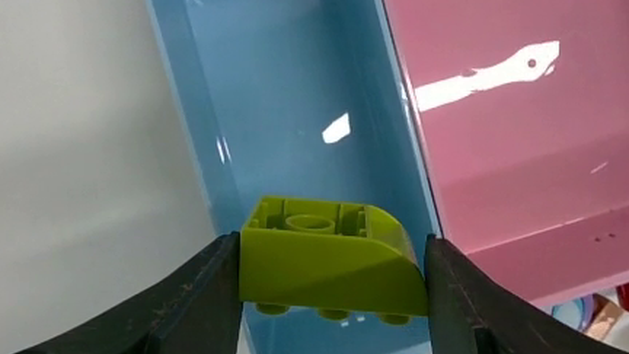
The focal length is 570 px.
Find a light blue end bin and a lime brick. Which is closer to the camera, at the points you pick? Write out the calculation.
Light blue end bin: at (273, 63), depth: about 25.1 cm
Lime brick: at (322, 283), depth: about 13.5 cm
Depths: 13.5 < 25.1
Closer: lime brick
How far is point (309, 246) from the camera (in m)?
0.134
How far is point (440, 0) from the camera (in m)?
0.257
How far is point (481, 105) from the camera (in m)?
0.263
